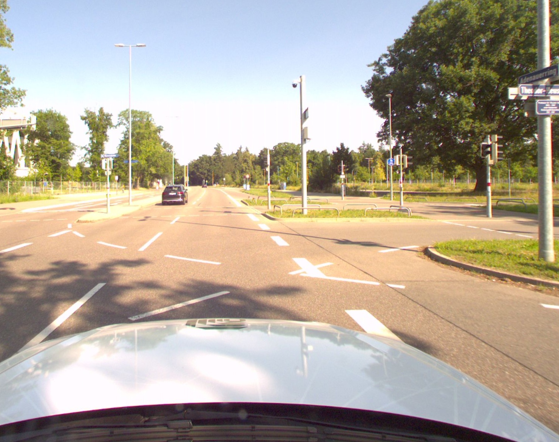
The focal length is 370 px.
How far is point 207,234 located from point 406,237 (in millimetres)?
5537

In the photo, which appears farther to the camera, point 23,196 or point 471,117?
point 23,196

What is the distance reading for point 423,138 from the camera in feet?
112

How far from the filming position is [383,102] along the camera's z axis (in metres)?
39.7

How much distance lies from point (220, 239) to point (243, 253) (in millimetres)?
2093

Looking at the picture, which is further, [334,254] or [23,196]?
[23,196]

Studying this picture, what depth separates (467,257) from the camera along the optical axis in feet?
24.8

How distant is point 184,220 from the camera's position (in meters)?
15.1

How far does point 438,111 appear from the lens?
34672mm

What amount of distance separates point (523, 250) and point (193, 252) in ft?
21.7

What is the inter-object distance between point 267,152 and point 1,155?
97.5ft

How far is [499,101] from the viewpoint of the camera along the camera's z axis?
3592cm

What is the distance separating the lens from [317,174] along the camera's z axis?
5354 centimetres

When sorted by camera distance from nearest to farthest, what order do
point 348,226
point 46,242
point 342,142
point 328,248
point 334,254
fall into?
point 334,254
point 328,248
point 46,242
point 348,226
point 342,142

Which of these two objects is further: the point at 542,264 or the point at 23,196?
the point at 23,196

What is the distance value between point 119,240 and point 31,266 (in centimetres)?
335

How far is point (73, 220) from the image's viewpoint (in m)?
15.8

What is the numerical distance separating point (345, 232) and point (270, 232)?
2.30 m

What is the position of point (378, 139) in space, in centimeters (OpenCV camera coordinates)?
(1013, -880, 4140)

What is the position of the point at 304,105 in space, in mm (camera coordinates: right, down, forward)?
(956, -5020, 16195)

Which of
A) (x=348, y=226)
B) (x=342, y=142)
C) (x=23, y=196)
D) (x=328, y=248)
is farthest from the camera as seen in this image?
(x=342, y=142)

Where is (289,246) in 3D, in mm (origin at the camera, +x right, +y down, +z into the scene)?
(130, 567, 8804)

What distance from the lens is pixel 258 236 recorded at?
10.3 meters
